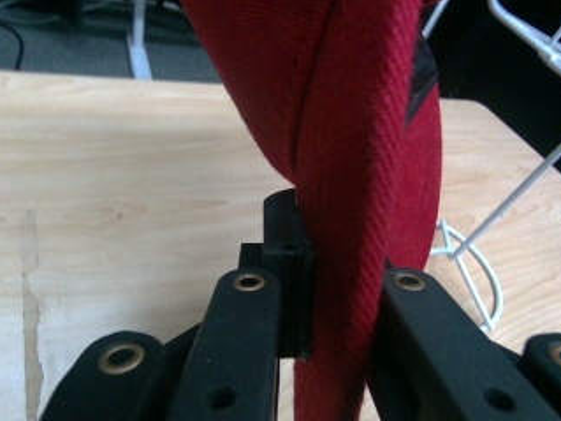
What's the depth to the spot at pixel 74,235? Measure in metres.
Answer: 0.280 m from the camera.
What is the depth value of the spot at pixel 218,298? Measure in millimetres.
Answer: The camera is 69 mm from the spot at pixel 218,298.
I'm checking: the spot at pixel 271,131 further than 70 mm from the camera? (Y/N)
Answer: Y
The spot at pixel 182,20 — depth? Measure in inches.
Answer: Roughly 73.1 in.
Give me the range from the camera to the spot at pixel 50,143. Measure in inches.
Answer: I'd say 13.0 in.
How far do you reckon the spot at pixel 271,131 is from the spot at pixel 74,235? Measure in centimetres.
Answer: approx 23.6 cm
